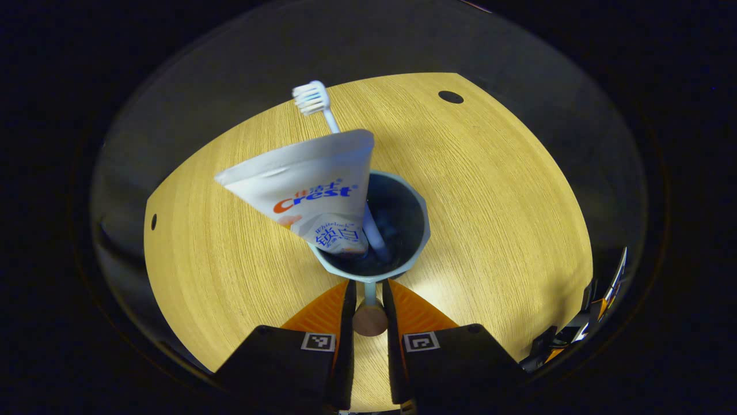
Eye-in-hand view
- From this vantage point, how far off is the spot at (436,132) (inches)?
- It's 11.2 inches away.
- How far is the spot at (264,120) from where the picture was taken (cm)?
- About 31.8 centimeters.
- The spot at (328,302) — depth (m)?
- It's roughly 0.098 meters from the lens.
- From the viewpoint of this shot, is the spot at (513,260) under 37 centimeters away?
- Yes.
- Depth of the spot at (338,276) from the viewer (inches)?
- That's 8.8 inches.
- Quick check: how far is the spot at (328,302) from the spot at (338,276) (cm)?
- roughly 13.0 centimeters
